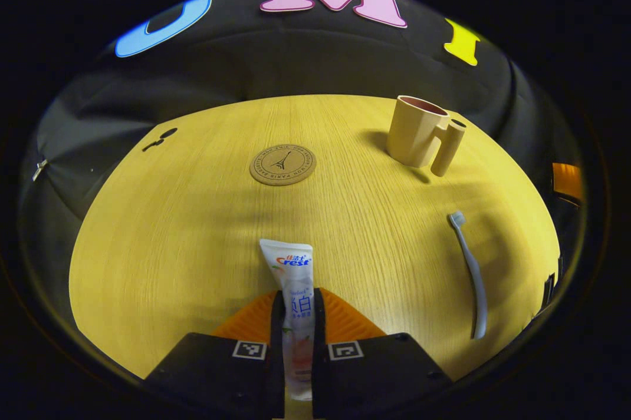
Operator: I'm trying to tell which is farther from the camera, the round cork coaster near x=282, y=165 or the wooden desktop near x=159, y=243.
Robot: The round cork coaster
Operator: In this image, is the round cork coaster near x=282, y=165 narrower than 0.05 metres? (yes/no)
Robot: No
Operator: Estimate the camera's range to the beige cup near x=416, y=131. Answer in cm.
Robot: 18.4 centimetres
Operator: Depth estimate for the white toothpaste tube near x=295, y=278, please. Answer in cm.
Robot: 13.0 centimetres
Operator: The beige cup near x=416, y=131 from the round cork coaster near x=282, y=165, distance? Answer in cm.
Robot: 18.5 centimetres
